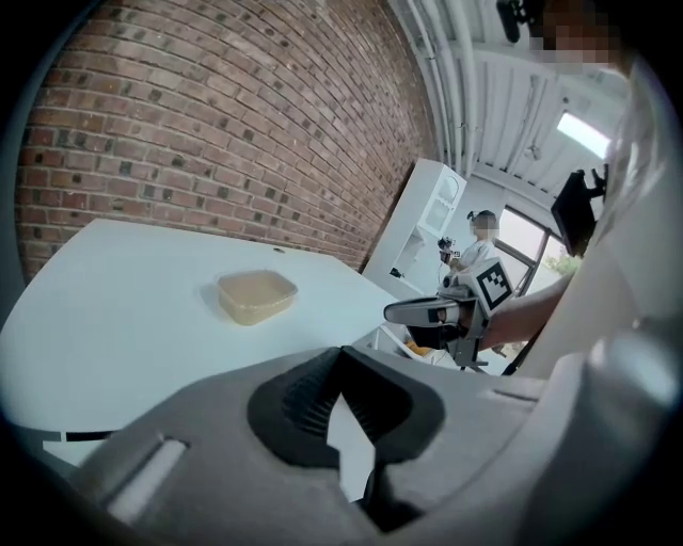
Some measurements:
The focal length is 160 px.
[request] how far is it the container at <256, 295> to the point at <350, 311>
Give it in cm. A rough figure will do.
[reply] 28 cm
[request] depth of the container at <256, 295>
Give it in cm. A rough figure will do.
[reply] 35 cm
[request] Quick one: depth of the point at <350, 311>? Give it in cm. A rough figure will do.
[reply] 51 cm
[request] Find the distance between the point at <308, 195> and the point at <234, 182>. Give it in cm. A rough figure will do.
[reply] 38 cm
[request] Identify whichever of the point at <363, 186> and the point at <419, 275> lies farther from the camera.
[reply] the point at <419, 275>
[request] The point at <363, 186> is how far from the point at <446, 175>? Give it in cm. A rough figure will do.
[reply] 86 cm
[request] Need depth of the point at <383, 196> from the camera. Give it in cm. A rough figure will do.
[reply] 132 cm
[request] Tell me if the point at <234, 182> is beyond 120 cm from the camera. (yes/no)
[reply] no
